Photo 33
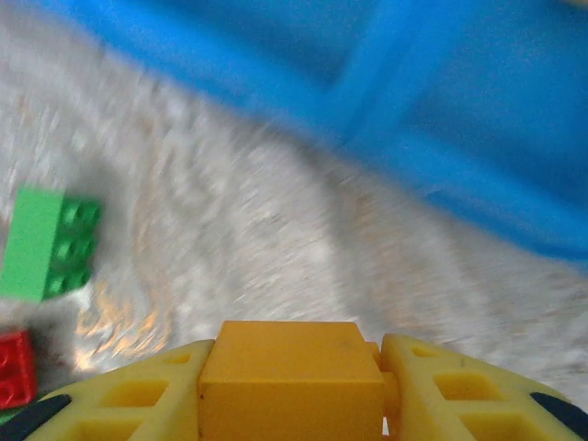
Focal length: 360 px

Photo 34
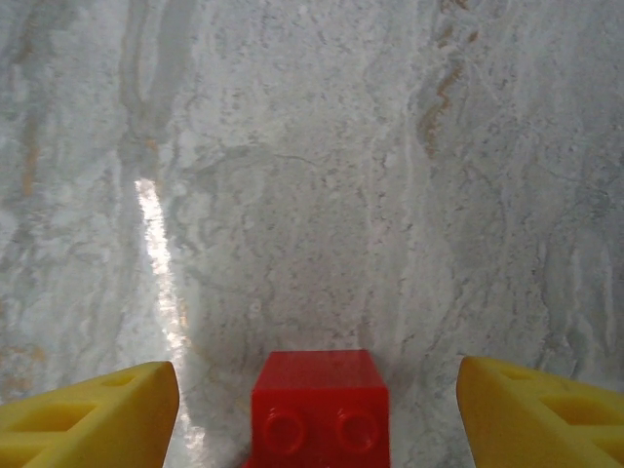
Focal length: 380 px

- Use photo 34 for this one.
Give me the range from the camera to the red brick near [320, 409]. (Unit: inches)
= 3.4
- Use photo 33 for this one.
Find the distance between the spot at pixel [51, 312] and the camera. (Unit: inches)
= 7.2
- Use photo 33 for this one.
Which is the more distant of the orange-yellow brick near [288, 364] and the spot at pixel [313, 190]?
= spot at pixel [313, 190]
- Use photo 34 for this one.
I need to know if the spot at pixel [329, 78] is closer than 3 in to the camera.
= No
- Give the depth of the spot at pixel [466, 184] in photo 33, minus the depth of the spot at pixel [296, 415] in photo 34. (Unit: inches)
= 2.2
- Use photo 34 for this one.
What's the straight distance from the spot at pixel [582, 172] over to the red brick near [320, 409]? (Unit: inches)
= 4.6
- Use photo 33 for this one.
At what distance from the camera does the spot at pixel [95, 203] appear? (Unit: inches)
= 7.0
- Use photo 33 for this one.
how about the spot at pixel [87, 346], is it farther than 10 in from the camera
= No
